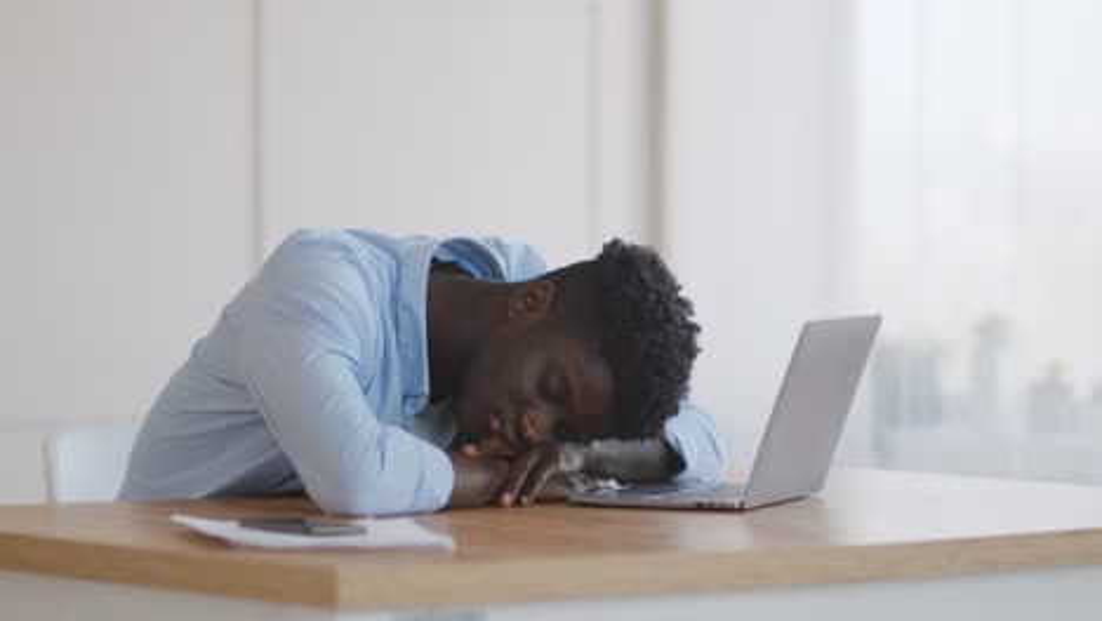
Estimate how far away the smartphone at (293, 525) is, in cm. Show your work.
Edge pixels: (237, 521), (365, 531)
Real size across the line of sight: about 13.5 cm
Apparent size = sqrt((365 - 237)^2 + (531 - 521)^2) = 128 px
Focal length: about 2970 px
Depth = focal length * real size / apparent size = 2970 * 13.5 / 128 = 313.2 cm
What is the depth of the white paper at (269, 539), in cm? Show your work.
Edge pixels: (194, 530), (446, 534)
Real size across the line of sight: about 25.9 cm
Apparent size = sqrt((446 - 194)^2 + (534 - 530)^2) = 252 px
Depth = focal length * real size / apparent size = 2970 * 25.9 / 252 = 305.2 cm
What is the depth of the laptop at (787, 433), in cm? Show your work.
Edge pixels: (622, 505), (880, 315)
Real size across the line of sight: about 39.8 cm
Apparent size = sqrt((880 - 622)^2 + (505 - 315)^2) = 320 px
Depth = focal length * real size / apparent size = 2970 * 39.8 / 320 = 369.4 cm
